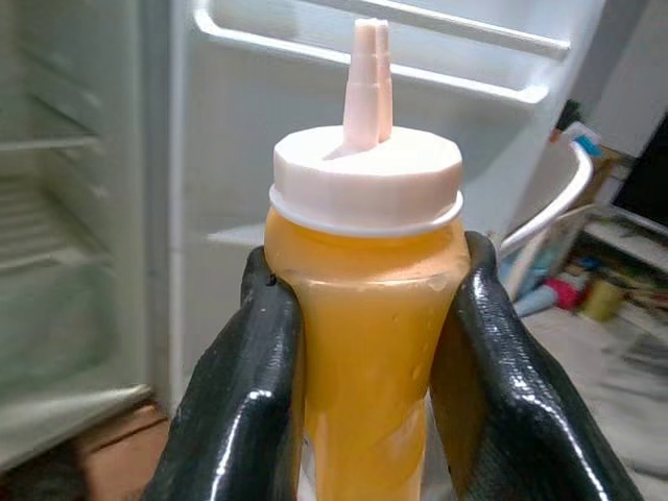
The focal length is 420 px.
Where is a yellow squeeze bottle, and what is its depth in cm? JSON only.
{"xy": [365, 234], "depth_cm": 6.4}
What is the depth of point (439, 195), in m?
0.067
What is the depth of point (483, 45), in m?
0.362
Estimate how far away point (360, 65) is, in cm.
6.5
